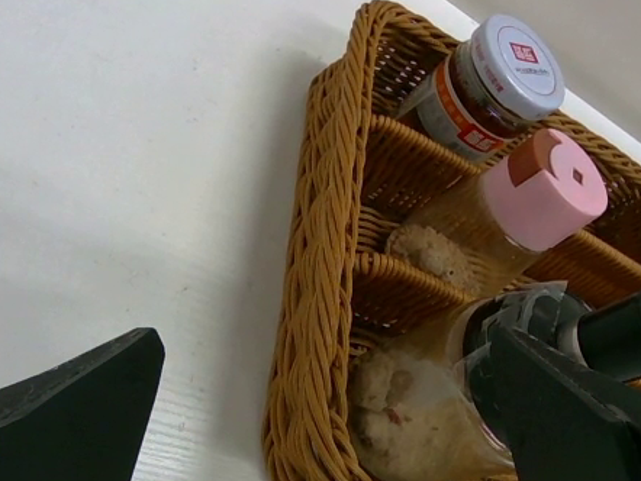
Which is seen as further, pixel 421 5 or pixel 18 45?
pixel 421 5

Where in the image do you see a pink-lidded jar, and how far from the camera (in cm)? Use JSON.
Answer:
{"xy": [548, 190], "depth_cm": 23.6}

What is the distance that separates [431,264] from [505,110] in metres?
0.09

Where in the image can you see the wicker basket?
(298, 287)

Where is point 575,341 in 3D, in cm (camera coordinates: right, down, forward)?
(7.7, 3.0, 16.6)

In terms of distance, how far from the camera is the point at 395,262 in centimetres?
23.8

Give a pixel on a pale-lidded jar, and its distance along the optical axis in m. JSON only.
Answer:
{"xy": [505, 68], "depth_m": 0.290}

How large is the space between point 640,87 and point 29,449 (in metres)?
0.67

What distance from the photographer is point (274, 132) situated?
1.088 ft

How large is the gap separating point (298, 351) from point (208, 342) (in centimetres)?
4.2

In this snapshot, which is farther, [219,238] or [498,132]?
[498,132]

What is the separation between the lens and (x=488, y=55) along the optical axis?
291 mm

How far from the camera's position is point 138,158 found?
0.909ft

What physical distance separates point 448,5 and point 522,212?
13.42 inches

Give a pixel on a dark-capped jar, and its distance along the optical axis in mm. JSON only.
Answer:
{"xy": [614, 336], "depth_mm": 159}

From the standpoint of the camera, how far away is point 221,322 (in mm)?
259

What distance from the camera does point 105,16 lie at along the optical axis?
12.11 inches

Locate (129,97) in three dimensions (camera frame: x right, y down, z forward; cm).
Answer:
(-9.5, -7.1, 29.1)

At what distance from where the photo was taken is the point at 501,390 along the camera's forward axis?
5.52 inches

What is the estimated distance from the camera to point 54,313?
22.4cm

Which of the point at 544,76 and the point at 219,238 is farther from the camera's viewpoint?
the point at 544,76
